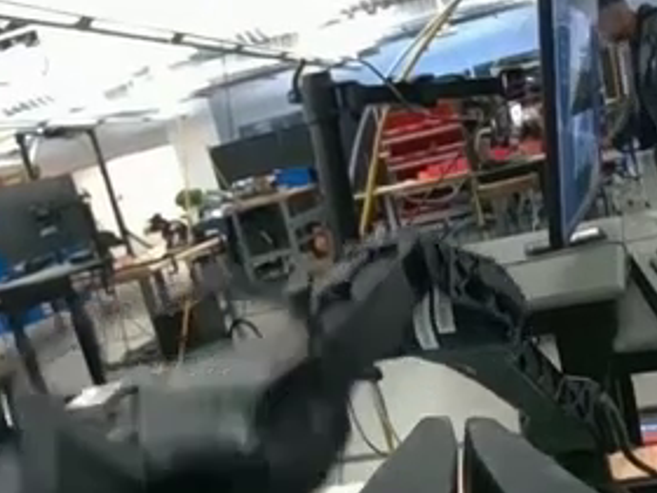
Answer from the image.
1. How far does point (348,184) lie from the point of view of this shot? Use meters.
roughly 1.23 m
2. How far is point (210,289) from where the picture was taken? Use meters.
roughly 4.99 m
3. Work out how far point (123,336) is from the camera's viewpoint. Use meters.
roughly 5.22 m
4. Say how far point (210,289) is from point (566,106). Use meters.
roughly 4.14 m
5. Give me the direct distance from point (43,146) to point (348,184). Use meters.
roughly 4.86 m
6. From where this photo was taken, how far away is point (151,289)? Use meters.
roughly 5.01 m
